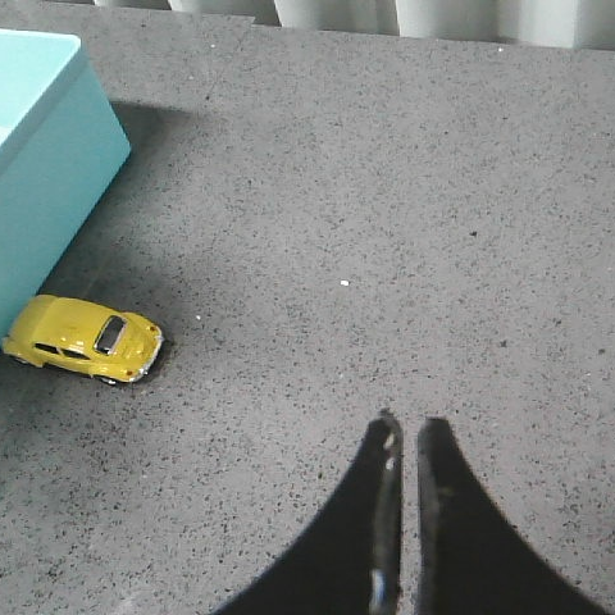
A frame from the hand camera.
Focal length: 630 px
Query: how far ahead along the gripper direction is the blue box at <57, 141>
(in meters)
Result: 0.362 m more.
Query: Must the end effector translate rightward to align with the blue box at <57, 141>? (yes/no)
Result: no
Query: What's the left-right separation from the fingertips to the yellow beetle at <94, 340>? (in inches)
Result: For the yellow beetle at <94, 340>: 7.5 in to the left.
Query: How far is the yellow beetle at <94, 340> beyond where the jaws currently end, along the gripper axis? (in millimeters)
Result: Approx. 266 mm.
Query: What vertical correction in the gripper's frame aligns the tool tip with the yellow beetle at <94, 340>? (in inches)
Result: In the gripper's frame, the vertical correction needed to align with the yellow beetle at <94, 340> is 3.8 in down.
